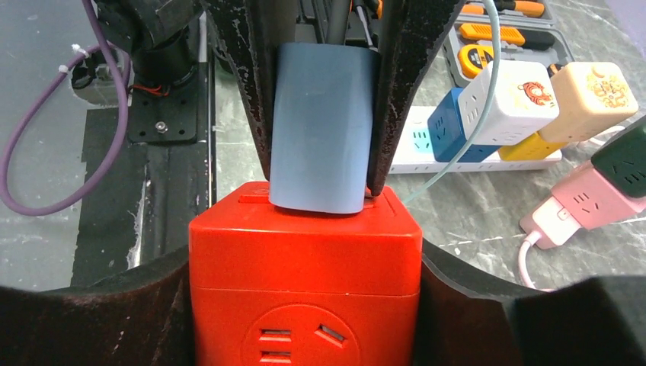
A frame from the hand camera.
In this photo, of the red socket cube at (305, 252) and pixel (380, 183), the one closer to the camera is the red socket cube at (305, 252).
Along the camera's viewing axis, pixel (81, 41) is forty centimetres out.
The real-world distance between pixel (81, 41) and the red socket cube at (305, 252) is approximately forty-seven centimetres.
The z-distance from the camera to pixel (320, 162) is nine centimetres.
